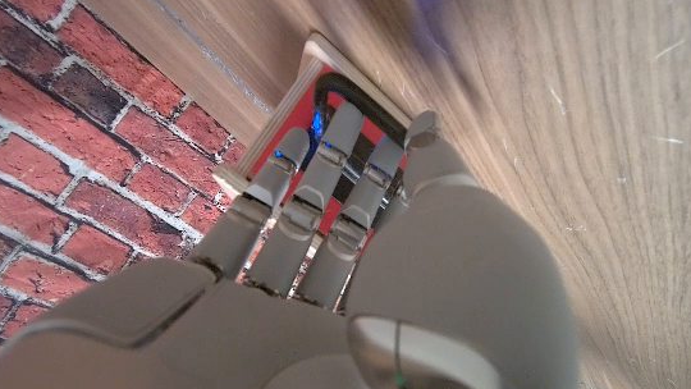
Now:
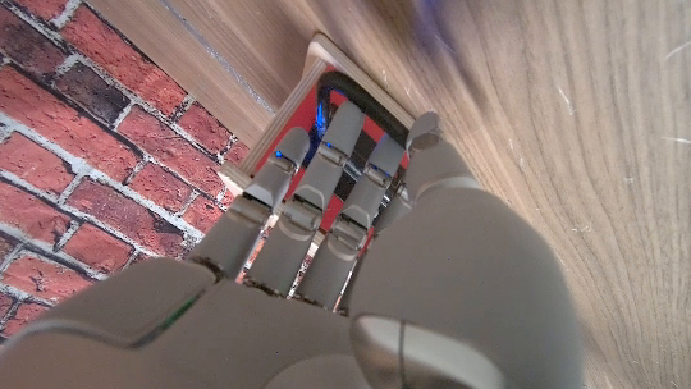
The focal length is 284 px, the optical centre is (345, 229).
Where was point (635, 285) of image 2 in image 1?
[630, 284]
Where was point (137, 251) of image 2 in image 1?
[136, 252]
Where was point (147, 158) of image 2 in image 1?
[145, 159]
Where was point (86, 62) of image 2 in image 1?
[83, 63]
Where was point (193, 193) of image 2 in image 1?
[192, 194]
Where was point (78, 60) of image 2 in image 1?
[75, 62]
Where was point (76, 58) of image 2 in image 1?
[72, 59]
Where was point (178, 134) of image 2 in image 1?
[176, 135]
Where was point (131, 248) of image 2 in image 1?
[129, 249]
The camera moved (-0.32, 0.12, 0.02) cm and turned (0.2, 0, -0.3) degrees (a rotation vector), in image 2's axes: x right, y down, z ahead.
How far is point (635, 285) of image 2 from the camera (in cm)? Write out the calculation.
Same point in image 1: (630, 284)
Lens distortion: small
Without the rotation = (630, 284) rotated by (-0.2, 0, 0.3) degrees = (630, 287)
Parallax in x = 630 − 635 = -5 px, too small to triangulate
Depth ≈ 20.7 cm
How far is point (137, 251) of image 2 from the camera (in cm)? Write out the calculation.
Same point in image 1: (136, 252)
Lens distortion: small
Without the rotation = (136, 252) rotated by (-0.2, 0, 0.3) degrees = (136, 252)
Parallax in x = 136 − 137 = -1 px, too small to triangulate
Depth ≈ 53.1 cm
